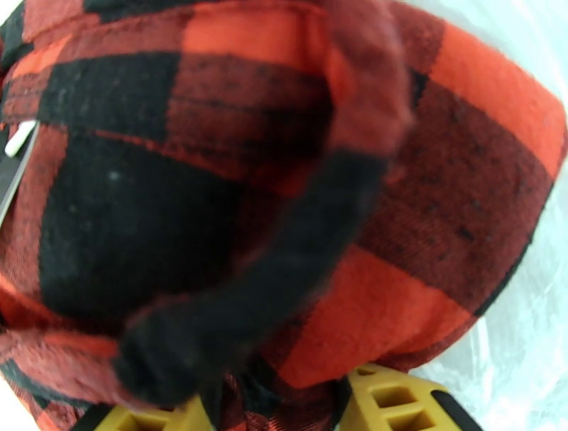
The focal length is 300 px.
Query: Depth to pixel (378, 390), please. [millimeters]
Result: approx. 66 mm
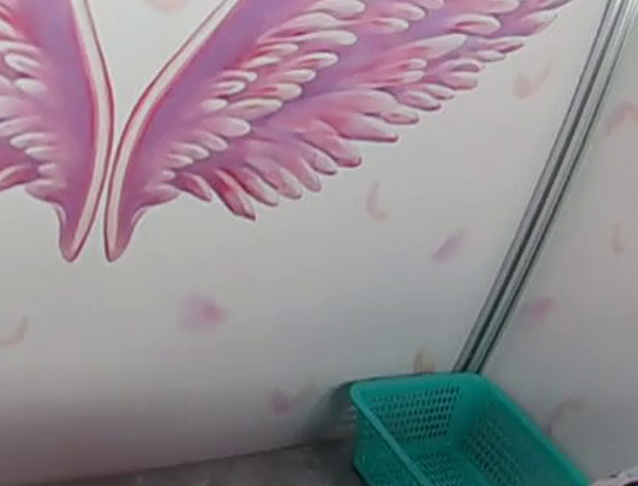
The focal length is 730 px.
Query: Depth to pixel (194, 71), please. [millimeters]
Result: approx. 594 mm
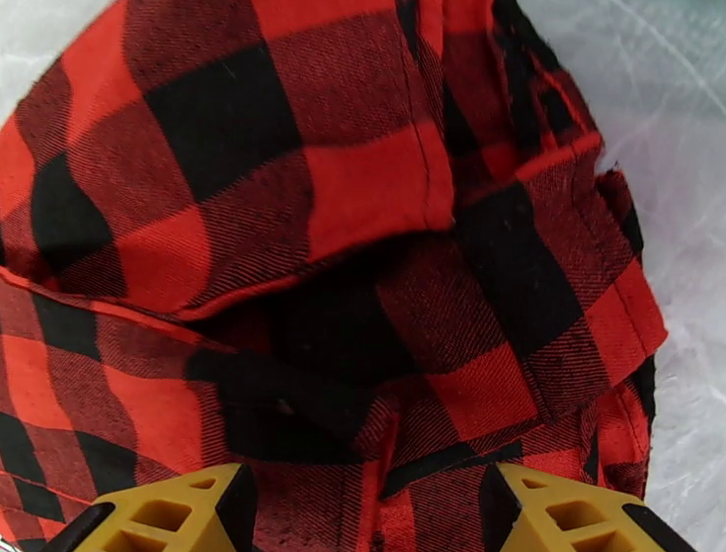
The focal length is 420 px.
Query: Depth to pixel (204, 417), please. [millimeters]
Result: approx. 104 mm
